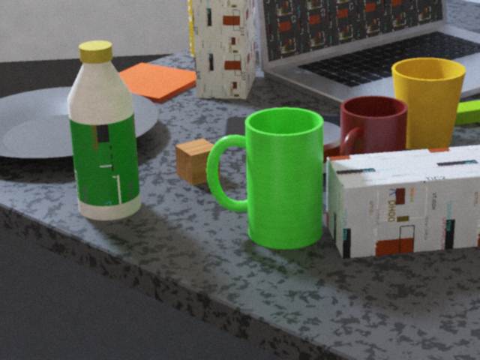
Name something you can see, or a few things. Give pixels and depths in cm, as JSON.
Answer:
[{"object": "mug", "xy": [278, 176], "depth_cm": 86.8}, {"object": "tile", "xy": [157, 81], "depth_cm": 131.8}]

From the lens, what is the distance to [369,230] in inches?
34.20

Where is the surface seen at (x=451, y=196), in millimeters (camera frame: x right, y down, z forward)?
(184, 14, 866)

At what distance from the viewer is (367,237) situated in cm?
87.1

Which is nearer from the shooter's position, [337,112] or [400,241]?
[400,241]

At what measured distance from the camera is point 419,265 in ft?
2.833

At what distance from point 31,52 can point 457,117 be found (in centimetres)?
310.5

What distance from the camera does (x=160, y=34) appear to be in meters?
4.038

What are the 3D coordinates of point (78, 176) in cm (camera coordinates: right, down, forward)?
(-15.5, -0.3, 95.6)

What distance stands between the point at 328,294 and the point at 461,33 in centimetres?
75.9

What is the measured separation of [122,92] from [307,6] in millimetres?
500

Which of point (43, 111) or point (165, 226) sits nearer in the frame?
point (165, 226)

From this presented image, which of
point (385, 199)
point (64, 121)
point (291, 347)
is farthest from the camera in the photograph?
point (64, 121)

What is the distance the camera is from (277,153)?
859mm

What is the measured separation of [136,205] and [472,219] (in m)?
0.322

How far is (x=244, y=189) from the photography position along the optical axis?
101.7 centimetres

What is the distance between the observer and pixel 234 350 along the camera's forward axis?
2.105 metres

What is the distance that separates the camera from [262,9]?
51.81 inches
